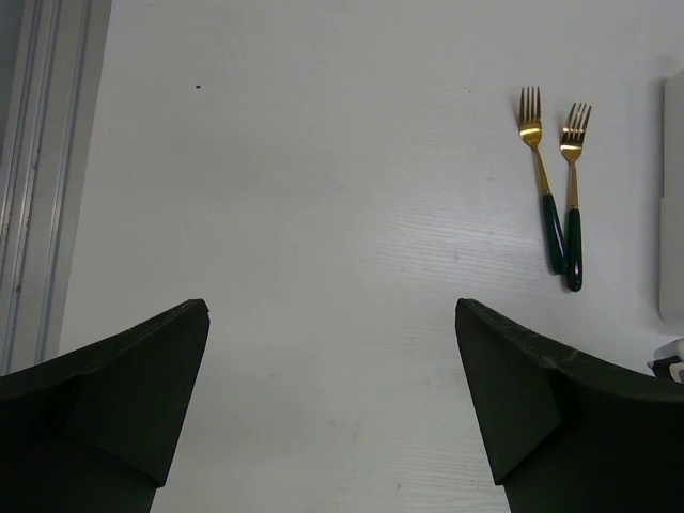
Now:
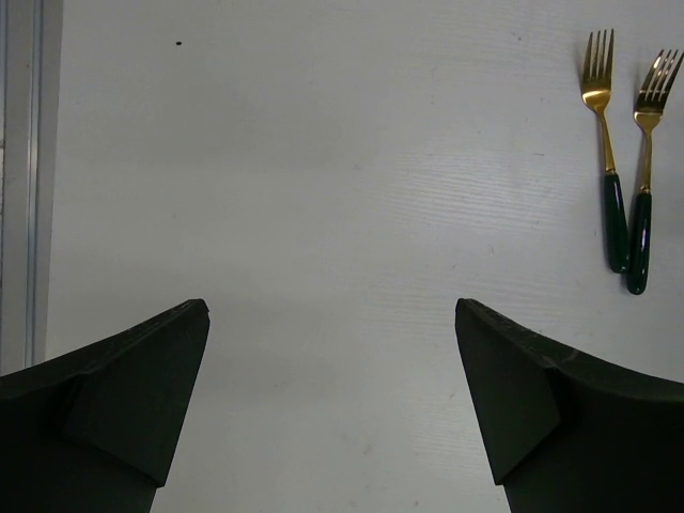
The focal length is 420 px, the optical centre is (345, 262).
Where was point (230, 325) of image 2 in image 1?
[232, 321]
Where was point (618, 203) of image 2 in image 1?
[554, 217]
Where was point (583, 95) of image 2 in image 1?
[520, 133]
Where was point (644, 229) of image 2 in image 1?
[577, 238]
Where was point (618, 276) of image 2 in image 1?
[559, 276]
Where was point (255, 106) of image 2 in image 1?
[259, 137]
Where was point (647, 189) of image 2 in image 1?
[575, 206]
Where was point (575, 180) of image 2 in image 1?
[519, 199]
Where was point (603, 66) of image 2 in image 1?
[534, 112]
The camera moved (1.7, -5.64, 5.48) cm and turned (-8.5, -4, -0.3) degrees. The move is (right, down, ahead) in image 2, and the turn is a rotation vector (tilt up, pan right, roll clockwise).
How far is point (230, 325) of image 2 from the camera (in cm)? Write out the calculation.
Match in image 1: (232, 321)
Lens distortion: small
With the camera's turn undone = (232, 321) rotated by (8.5, 4, 0.3) degrees = (264, 257)
Shift in y = 257 − 325 = -68 px
Pixels from centre = 257 − 262 = -5 px
Depth = (focal length × move down − pixels from centre × move ahead) ÷ shift = (420 × (-5.64) − (-5) × 5.48) ÷ (-68) = (-2368.8 − (-27.4)) ÷ (-68) = -2341.4 ÷ (-68) = 34.4 cm
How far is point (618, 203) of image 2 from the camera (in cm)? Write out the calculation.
Match in image 1: (554, 217)
Lens distortion: small
With the camera's turn undone = (554, 217) rotated by (8.5, 4, 0.3) degrees = (599, 151)
Shift in y = 151 − 203 = -52 px
Pixels from centre = 151 − 262 = -111 px
Depth = (focal length × move down − pixels from centre × move ahead) ÷ shift = (420 × (-5.64) − (-111) × 5.48) ÷ (-52) = (-2368.8 − (-608.28)) ÷ (-52) = -1760.52 ÷ (-52) = 33.9 cm
